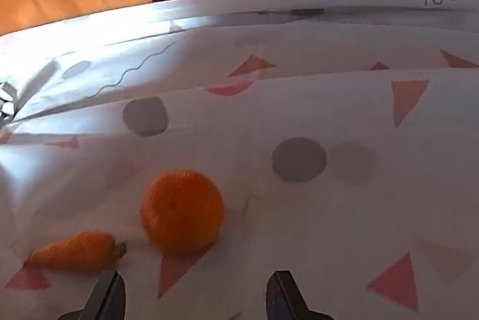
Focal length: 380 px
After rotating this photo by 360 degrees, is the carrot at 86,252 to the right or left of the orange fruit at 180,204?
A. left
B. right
A. left
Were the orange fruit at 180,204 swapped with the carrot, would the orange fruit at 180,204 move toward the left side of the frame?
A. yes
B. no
A. yes
